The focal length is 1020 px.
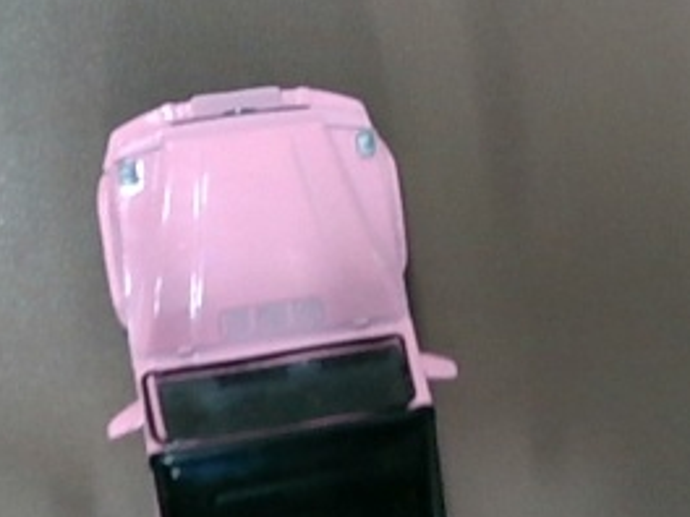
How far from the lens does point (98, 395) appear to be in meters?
0.192

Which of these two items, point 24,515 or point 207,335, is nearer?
point 207,335

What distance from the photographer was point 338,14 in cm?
19.1

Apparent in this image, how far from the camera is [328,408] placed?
15.6 cm

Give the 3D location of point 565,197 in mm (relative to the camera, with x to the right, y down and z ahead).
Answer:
(44, -12, 202)

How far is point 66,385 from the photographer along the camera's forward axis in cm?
19.1

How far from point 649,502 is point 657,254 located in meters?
0.053

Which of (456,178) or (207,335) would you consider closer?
(207,335)

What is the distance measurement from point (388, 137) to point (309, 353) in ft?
0.169

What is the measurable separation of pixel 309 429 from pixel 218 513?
0.018 m

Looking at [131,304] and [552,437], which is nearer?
[131,304]

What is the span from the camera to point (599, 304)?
0.674 ft

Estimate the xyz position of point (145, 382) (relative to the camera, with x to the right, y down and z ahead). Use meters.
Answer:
(-0.031, 0.020, 0.161)

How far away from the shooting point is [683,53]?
0.662 ft

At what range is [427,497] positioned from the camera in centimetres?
15.5

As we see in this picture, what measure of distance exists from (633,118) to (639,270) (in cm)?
3.1

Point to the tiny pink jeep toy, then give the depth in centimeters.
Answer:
(286, 471), 15.1 centimeters

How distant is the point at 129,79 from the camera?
18.6 cm
